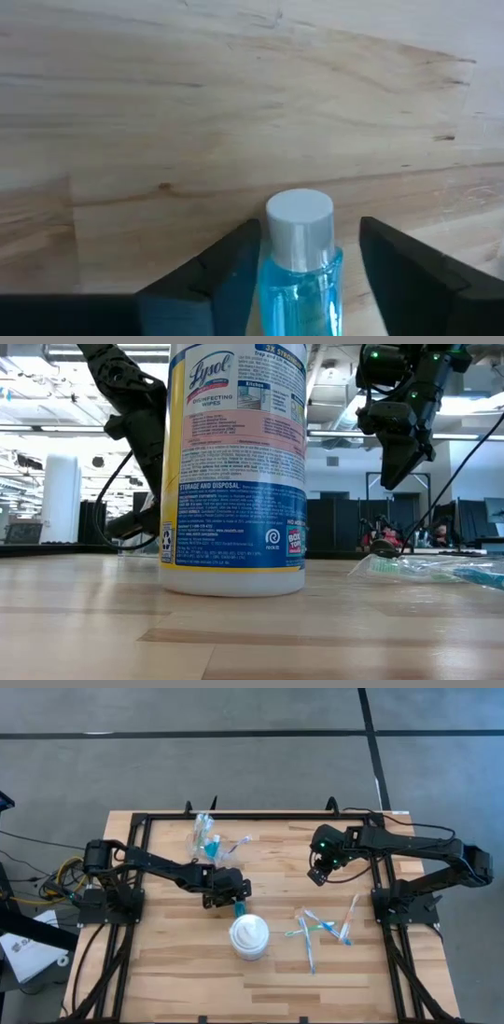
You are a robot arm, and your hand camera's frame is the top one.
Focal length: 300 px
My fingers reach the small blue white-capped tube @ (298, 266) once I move 5mm left, 7mm down and 15mm back.
